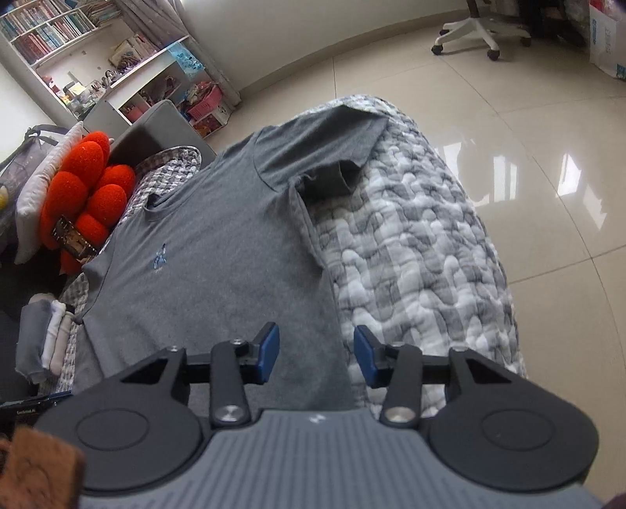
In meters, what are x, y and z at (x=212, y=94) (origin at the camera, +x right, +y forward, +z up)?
(-0.703, 1.664, 1.130)

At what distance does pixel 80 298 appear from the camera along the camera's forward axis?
0.51 metres

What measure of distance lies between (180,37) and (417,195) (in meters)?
2.15

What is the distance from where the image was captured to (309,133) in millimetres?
309

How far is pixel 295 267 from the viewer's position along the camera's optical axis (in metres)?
0.23

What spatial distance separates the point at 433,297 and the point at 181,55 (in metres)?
1.95

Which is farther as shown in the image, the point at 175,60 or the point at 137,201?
the point at 175,60

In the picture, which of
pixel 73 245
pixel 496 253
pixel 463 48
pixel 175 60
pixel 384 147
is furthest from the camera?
pixel 175 60

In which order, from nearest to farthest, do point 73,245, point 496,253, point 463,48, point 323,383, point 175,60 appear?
point 323,383, point 496,253, point 73,245, point 463,48, point 175,60

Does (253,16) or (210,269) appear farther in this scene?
(253,16)

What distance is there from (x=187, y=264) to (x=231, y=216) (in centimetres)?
7.4

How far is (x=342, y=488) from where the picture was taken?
0.04 meters

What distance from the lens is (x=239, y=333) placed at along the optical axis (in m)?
0.22

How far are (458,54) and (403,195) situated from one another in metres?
1.39

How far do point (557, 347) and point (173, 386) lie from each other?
0.58m

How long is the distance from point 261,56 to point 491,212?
75.40 inches

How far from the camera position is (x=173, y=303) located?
283mm

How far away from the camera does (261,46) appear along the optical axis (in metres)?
1.62

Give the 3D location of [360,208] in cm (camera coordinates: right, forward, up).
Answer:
(3.7, 23.3, 4.2)

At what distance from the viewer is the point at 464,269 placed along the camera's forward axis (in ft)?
0.60

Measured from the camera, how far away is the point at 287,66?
1745mm

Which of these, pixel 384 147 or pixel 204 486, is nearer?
pixel 204 486

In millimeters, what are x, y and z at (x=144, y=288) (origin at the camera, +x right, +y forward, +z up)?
(-224, 333, -37)
